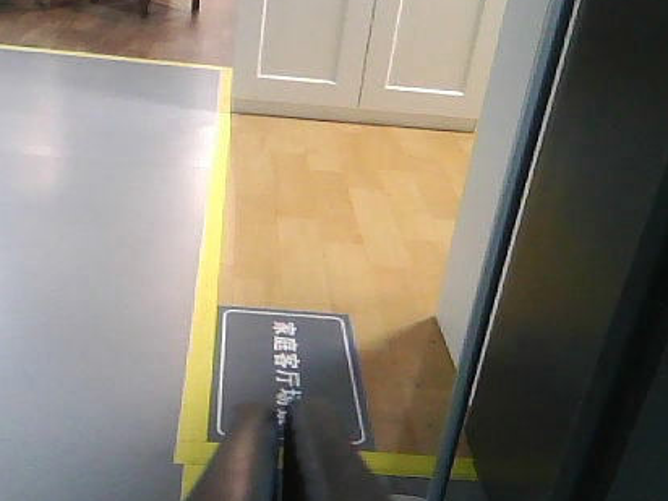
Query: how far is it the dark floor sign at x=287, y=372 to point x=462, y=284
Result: roughly 0.440 m
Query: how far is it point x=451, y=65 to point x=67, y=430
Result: roughly 2.209 m
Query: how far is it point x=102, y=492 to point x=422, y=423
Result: roughly 0.613 m
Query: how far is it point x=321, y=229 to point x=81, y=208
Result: roughly 0.667 m
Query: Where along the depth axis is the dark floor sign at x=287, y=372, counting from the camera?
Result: roughly 1.651 m
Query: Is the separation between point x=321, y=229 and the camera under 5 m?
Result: yes
